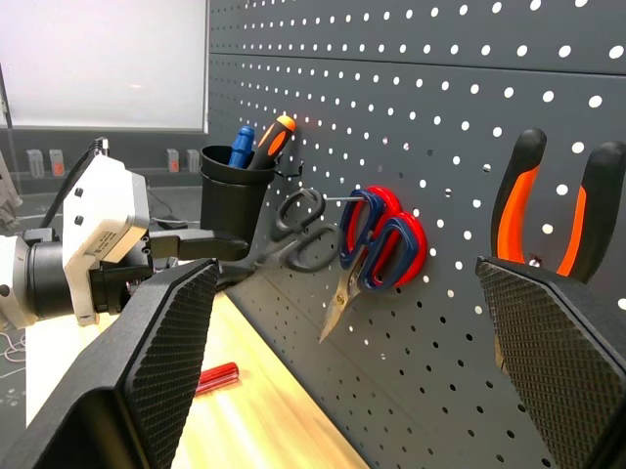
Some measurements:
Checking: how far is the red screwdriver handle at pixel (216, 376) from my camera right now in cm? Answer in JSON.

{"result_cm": 46.5}

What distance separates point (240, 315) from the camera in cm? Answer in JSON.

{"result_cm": 59.6}

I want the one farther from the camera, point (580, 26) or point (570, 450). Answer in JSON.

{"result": "point (580, 26)"}

